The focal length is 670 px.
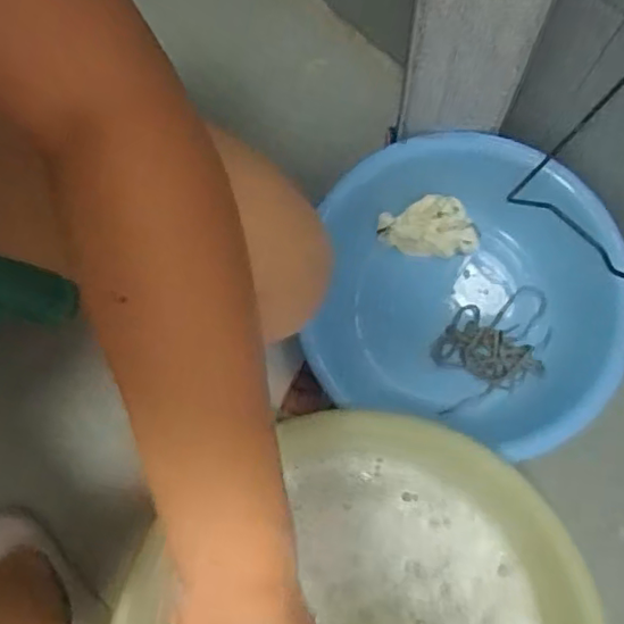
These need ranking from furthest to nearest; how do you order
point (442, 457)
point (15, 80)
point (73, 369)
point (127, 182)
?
point (73, 369), point (442, 457), point (127, 182), point (15, 80)

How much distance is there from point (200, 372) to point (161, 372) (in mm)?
16

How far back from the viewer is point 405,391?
745 millimetres

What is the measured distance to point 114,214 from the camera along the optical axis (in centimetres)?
26.6

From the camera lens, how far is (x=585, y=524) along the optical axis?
0.725 metres

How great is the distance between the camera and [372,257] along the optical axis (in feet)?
2.465

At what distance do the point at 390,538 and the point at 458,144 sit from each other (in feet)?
1.310

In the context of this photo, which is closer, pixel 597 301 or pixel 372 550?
pixel 372 550

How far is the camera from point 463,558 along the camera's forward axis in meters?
0.627

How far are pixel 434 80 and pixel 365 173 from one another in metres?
0.127

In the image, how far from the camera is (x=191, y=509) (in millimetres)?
284

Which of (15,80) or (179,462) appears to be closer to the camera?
(15,80)

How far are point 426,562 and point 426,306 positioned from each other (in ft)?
0.919

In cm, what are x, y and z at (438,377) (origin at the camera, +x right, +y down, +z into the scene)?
(14.0, 7.3, 75.0)

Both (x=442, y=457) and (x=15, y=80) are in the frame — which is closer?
(x=15, y=80)

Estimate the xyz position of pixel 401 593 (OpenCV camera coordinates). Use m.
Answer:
(0.084, 0.262, 0.632)

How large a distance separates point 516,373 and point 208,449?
0.526 meters

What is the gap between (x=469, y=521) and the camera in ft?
2.063

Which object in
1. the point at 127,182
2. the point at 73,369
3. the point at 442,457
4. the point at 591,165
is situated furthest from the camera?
the point at 73,369

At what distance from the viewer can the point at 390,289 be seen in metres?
0.763

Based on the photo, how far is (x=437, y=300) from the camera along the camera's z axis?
0.771 m

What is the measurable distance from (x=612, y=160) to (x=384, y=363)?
31.3cm

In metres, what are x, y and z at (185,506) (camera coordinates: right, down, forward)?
(-0.053, 0.081, 0.285)
